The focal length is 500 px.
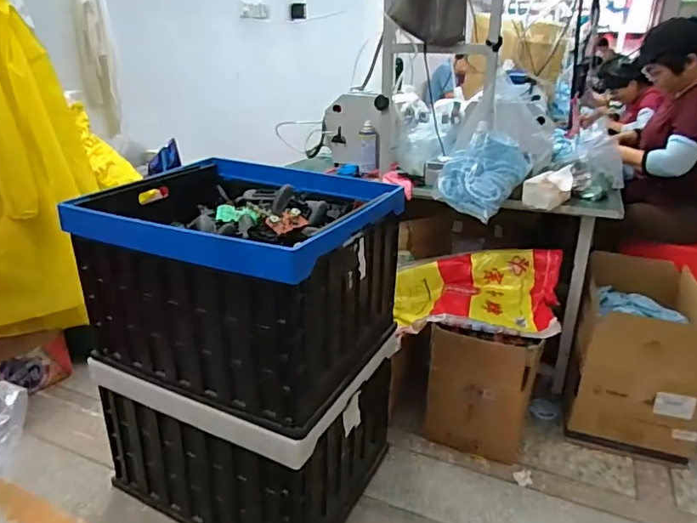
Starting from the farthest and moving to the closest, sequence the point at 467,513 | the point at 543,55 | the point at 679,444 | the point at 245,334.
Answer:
the point at 543,55
the point at 679,444
the point at 467,513
the point at 245,334

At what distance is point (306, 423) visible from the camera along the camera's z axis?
1029 mm

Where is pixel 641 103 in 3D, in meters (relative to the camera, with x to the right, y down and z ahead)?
(1.435, -0.775, 2.406)

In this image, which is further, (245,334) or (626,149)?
(626,149)

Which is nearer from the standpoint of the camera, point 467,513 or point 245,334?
point 245,334

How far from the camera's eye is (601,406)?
1514 millimetres

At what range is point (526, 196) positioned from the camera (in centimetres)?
146.4

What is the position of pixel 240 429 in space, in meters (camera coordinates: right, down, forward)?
(-0.233, 0.365, 1.112)

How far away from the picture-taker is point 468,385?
1463 millimetres

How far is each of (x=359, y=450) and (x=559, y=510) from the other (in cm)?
55.9

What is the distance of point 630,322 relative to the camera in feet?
4.671

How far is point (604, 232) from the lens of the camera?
182.0 cm

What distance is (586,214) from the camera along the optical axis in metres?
1.486

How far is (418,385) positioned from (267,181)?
0.778 metres

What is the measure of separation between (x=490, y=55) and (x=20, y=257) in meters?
1.590

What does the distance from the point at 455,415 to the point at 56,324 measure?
137.6 cm

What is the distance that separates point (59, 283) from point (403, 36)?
1.397 meters

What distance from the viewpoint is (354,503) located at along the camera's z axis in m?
1.393

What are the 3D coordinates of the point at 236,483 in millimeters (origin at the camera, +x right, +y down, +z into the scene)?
(-254, 504, 1169)

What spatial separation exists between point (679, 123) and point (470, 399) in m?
1.101

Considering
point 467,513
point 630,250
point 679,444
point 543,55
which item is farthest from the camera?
point 543,55

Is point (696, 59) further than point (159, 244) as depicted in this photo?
Yes

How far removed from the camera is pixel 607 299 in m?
1.682
